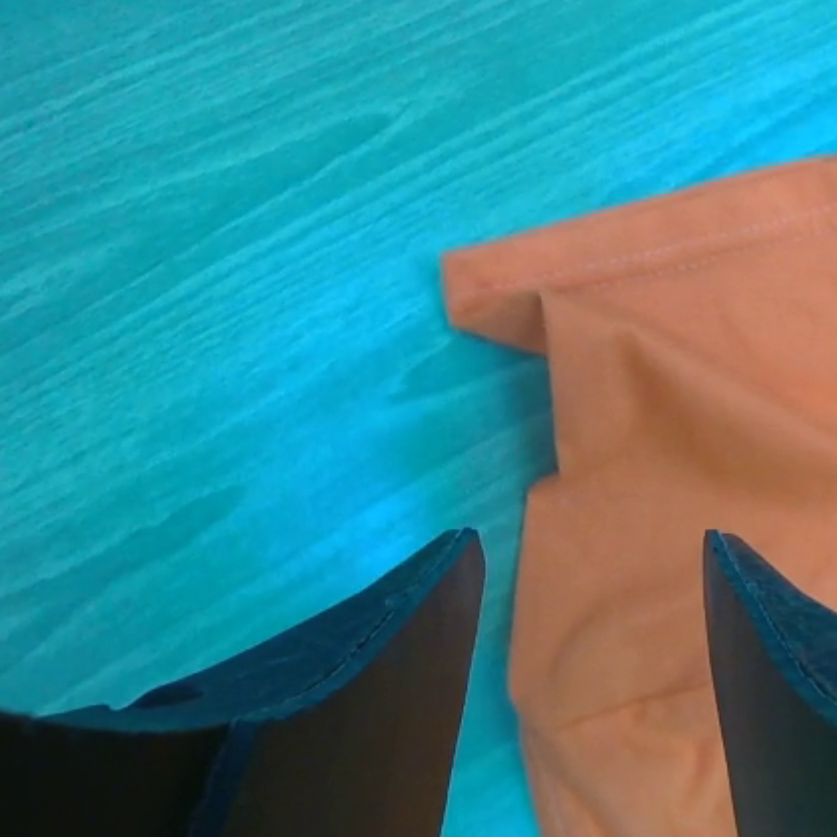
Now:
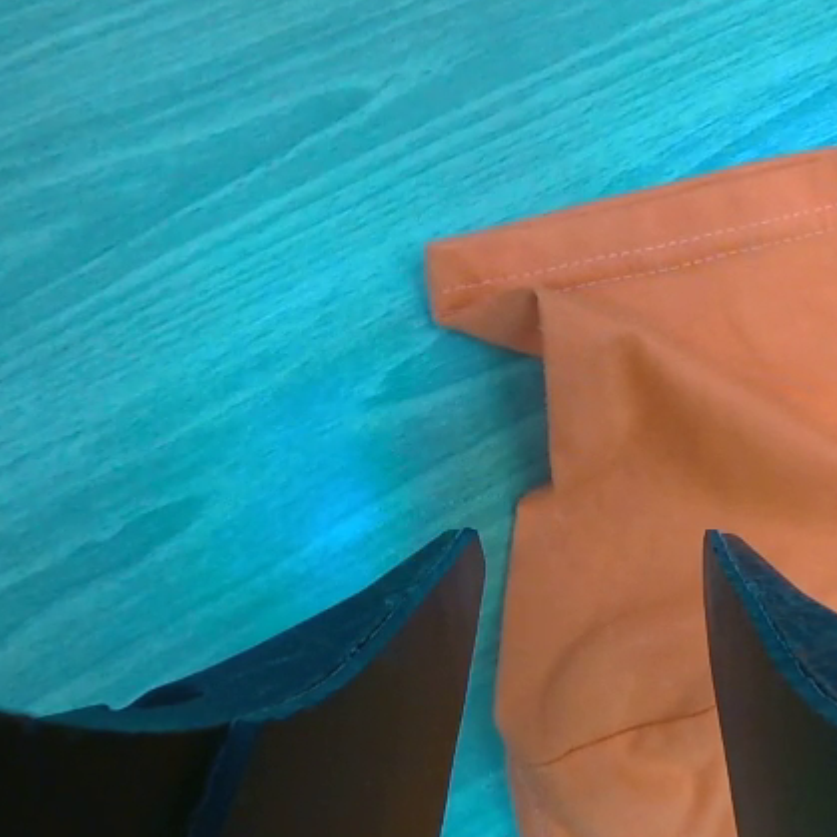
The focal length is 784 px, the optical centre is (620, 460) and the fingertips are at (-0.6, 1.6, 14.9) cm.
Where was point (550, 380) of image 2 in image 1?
[555, 377]
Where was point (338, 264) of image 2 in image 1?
[362, 274]
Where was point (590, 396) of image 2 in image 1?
[592, 391]
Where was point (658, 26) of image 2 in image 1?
[653, 49]
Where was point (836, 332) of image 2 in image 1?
[824, 329]
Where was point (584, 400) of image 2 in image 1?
[587, 395]
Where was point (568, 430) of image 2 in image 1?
[572, 424]
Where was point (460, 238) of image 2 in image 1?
[472, 248]
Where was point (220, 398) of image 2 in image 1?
[257, 397]
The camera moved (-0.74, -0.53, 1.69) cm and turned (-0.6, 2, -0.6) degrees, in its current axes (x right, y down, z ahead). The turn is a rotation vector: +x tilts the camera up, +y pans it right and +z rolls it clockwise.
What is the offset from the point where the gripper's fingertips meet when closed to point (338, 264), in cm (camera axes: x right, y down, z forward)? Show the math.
In image 1: (362, 274)
Lens distortion: small
Without the rotation = (362, 274) rotated by (0.6, -2, 0.6) degrees = (333, 260)
Disparity in x = 333 − 338 = -5 px, too small to triangulate
Depth ≈ 20.5 cm
Right of the camera = (x − centre x) × depth / focal length = (338 − 620) × 20.5 / 784 = -7.4 cm
Down from the camera = (y − centre y) × depth / focal length = (264 − 460) × 20.5 / 784 = -5.1 cm
From the fingertips = (right, down, depth) − fingertips = (-7.4, -5.1, 20.5) − (-0.6, 1.6, 14.9) = (-6.8, -6.7, 5.6) cm
Would the fingertips close on that exact spot? no
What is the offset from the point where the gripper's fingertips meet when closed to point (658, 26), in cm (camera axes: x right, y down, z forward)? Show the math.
In image 1: (653, 49)
Lens distortion: small
Without the rotation = (653, 49) rotated by (0.6, -2, 0.6) degrees = (630, 39)
Disparity in x = 630 − 658 = -28 px
Pixels from centre = 630 − 620 = 10 px
Depth = (focal length × move right − pixels from centre × move ahead) / disparity = (784 × (-0.74) − 10 × 1.69) / (-28) = (-580.16 − 16.9) / (-28) = -597.06 / (-28) = 21.3 cm
Right of the camera = (x − centre x) × depth / focal length = (658 − 620) × 21.3 / 784 = 1.0 cm
Down from the camera = (y − centre y) × depth / focal length = (26 − 460) × 21.3 / 784 = -11.8 cm
From the fingertips = (right, down, depth) − fingertips = (1.0, -11.8, 21.3) − (-0.6, 1.6, 14.9) = (1.6, -13.4, 6.4) cm
Would the fingertips close on that exact spot? no
